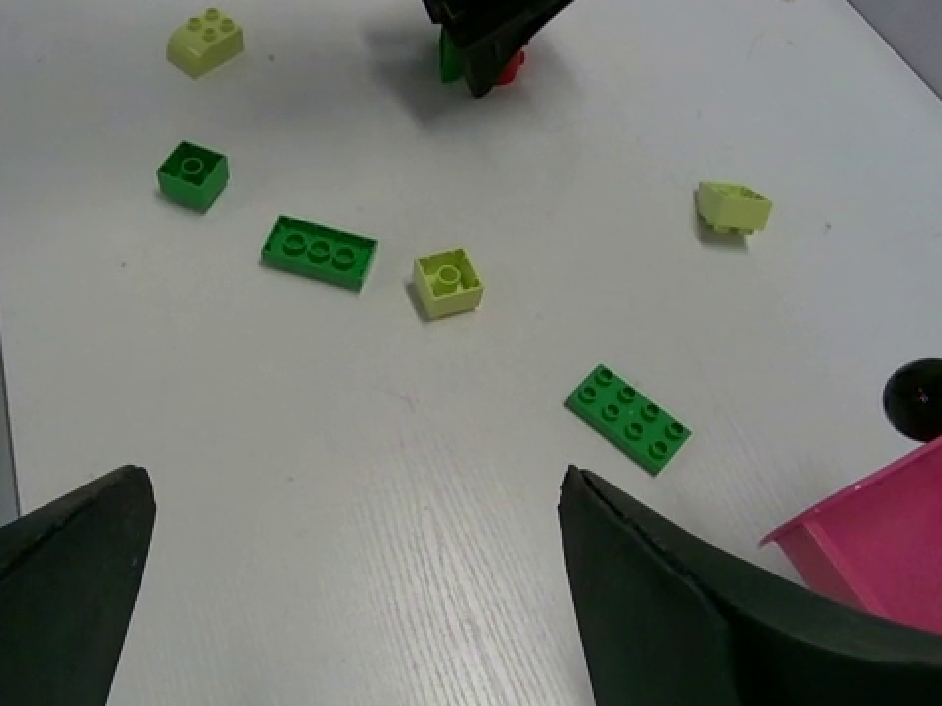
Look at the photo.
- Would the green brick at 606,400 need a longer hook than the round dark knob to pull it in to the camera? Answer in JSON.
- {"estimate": "yes"}
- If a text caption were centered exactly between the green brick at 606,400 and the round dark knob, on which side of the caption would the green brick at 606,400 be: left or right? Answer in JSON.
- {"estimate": "left"}
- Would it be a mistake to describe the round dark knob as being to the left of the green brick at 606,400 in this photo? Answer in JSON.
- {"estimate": "yes"}
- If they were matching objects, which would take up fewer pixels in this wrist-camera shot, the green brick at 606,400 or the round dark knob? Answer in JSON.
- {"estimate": "the green brick"}
